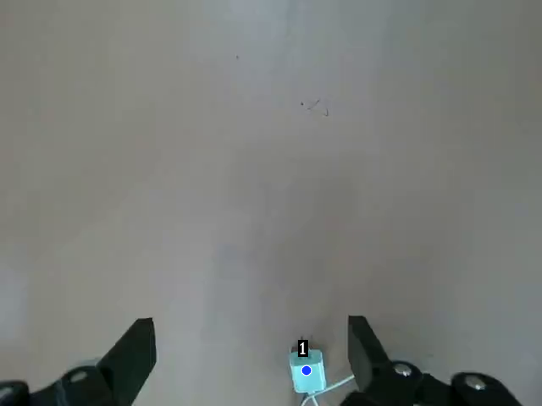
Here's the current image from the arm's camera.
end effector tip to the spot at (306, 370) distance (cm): 30
